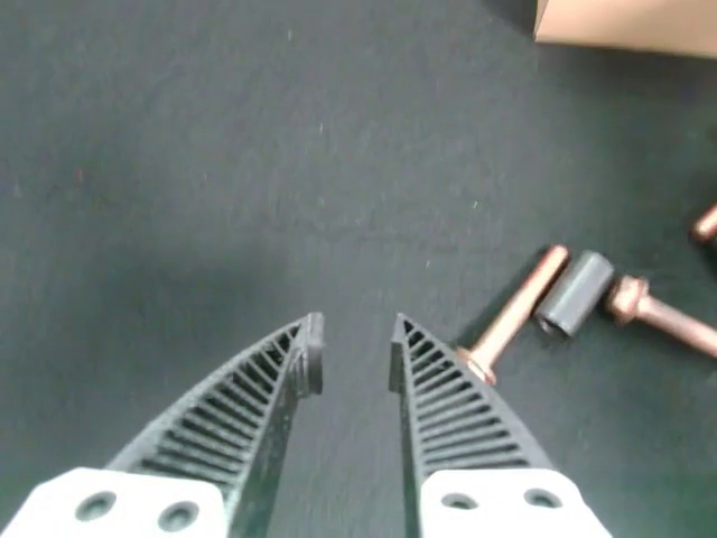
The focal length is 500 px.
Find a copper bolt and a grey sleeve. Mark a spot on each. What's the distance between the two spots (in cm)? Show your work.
Copper bolt: at (517, 311), depth: about 20.9 cm
Grey sleeve: at (576, 295), depth: about 20.4 cm
Offset in the image plane: about 2.3 cm
Depth offset = 20.9 - 20.4 = 0.5 cm
Distance = sqrt(offset in the image plane^2 + depth offset^2) = sqrt(2.3^2 + 0.5^2) = 2.4 cm
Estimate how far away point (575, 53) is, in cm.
25.7
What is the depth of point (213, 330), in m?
0.227
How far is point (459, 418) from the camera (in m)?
0.092
